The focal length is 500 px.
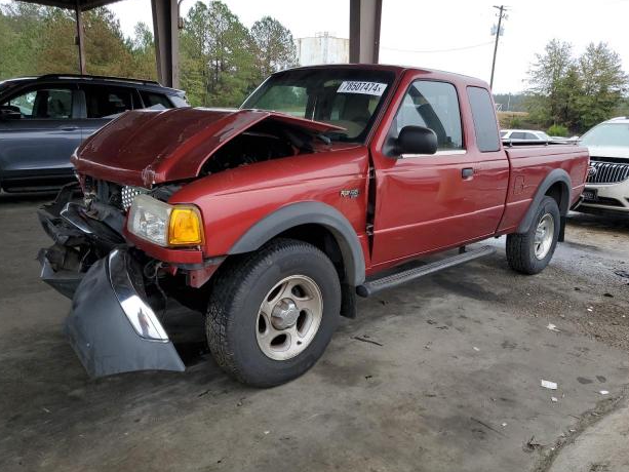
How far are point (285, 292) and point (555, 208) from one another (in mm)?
3783

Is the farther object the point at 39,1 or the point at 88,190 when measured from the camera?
the point at 39,1

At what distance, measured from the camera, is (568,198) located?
5541 millimetres

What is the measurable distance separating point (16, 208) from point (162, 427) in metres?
6.33

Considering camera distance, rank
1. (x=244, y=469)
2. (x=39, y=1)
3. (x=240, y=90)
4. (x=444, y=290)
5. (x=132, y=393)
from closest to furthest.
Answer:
(x=244, y=469), (x=132, y=393), (x=444, y=290), (x=39, y=1), (x=240, y=90)

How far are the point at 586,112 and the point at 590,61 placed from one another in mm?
4541

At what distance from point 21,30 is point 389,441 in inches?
1996

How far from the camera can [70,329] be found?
8.07 feet

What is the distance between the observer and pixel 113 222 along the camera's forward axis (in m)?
3.02

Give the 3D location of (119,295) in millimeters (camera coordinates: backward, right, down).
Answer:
(-2408, -932, 282)

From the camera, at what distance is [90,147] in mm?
3372

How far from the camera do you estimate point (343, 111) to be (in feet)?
11.9

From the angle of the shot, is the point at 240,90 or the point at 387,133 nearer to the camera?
the point at 387,133

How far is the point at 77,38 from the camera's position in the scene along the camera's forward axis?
20.9 meters

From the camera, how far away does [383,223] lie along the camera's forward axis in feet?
11.0

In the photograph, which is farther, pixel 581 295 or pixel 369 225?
pixel 581 295

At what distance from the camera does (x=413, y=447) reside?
245 centimetres

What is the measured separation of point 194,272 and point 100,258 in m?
0.99

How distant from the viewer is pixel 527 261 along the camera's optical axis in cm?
519

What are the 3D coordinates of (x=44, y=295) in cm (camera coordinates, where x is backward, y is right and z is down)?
(-420, -225, 49)

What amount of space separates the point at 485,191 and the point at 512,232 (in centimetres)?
92

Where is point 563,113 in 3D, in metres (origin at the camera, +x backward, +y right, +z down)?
(-44.82, 22.25, -10.95)

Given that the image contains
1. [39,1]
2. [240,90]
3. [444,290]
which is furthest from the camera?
[240,90]
